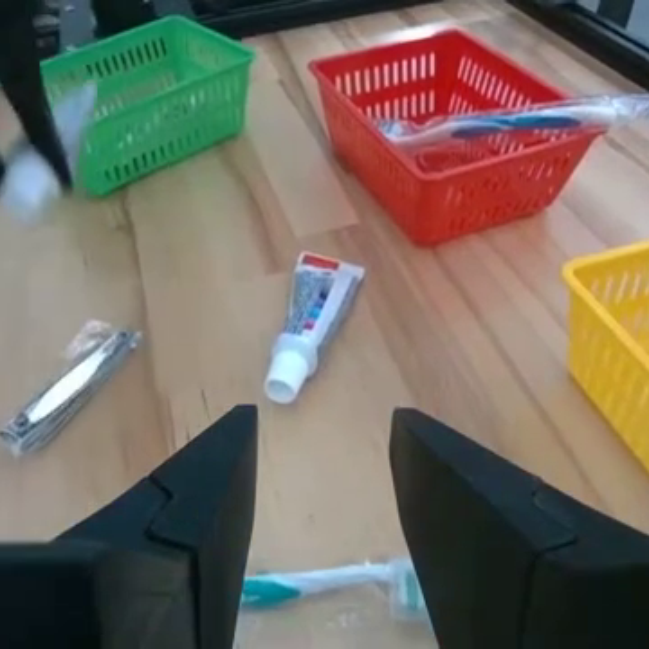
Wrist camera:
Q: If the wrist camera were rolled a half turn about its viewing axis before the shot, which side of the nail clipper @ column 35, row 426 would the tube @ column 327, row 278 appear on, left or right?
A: left
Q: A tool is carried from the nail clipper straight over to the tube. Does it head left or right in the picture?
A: right
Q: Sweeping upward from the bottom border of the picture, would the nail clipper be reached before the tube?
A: yes
